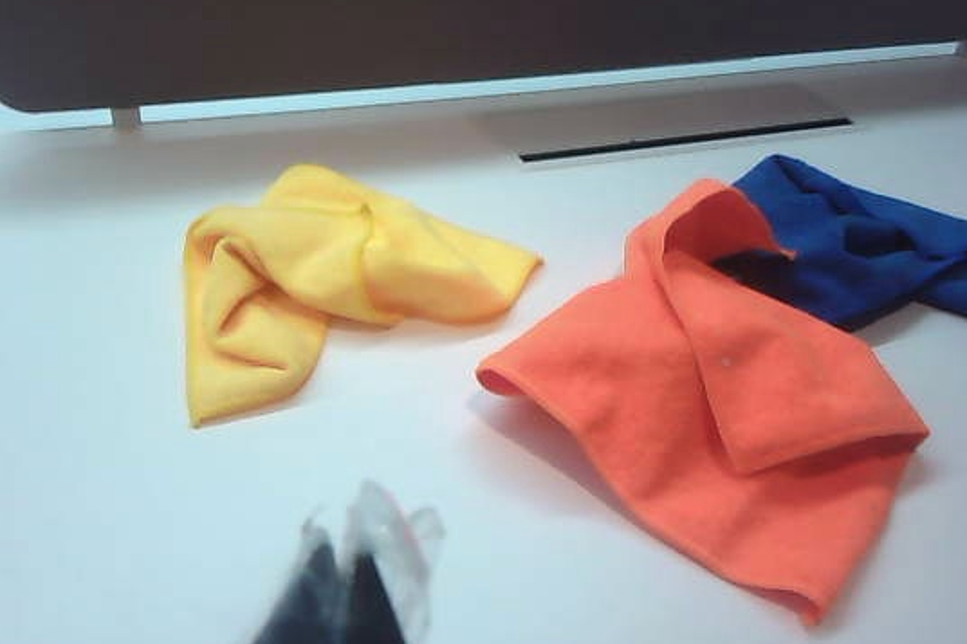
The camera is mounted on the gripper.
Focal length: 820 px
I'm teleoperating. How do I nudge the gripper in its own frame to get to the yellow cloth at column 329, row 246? Left by 5.2 cm, down by 16.9 cm and forward by 39.3 cm
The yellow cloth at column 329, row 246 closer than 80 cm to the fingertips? Yes
